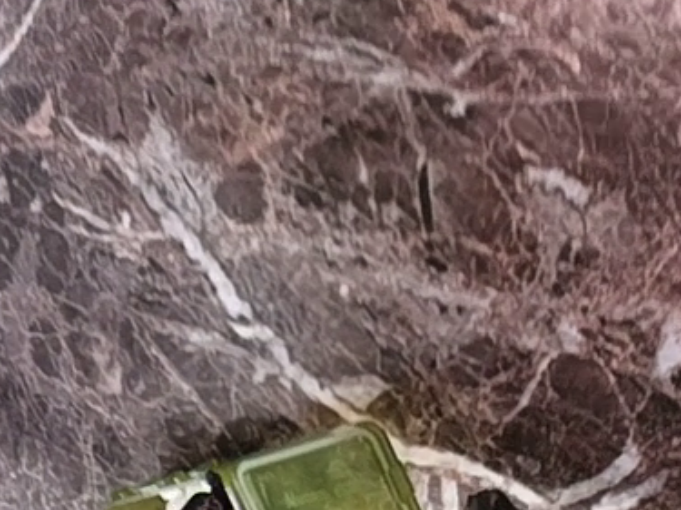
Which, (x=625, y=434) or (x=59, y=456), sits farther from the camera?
(x=59, y=456)

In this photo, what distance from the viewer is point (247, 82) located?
0.543 feet

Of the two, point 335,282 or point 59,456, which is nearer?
point 335,282

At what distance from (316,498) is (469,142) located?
0.291ft

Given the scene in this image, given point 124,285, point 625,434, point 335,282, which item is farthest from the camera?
point 124,285

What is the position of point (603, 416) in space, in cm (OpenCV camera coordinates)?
(6.0, 3.8, 13.1)

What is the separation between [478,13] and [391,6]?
23mm

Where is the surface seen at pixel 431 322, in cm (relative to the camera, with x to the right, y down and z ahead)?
(2.1, 1.6, 14.5)

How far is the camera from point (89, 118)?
0.601 feet

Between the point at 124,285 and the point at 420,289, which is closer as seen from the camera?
the point at 420,289

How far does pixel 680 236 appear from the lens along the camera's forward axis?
128 mm

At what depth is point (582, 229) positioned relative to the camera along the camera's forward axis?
0.444 ft

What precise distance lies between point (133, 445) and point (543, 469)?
0.113 meters

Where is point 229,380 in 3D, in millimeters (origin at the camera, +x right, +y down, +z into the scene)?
(-29, 33, 161)

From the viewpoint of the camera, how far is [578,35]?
0.452 feet

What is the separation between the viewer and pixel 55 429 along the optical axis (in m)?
0.179

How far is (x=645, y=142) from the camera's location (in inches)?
5.18

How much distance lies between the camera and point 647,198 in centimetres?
13.1

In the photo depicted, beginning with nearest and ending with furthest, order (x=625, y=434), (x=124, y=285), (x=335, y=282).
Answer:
(x=625, y=434) < (x=335, y=282) < (x=124, y=285)

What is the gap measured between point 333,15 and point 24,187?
117mm

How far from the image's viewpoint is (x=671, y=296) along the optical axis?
0.128m

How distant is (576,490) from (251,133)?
122 mm
